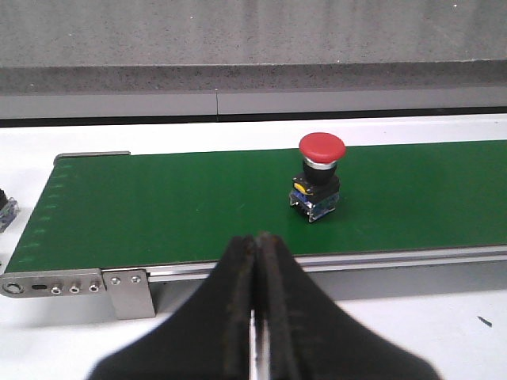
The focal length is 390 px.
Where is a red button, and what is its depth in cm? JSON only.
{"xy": [321, 146], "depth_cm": 31.8}
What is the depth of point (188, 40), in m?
0.598
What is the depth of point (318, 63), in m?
0.550
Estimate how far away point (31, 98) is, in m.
0.557
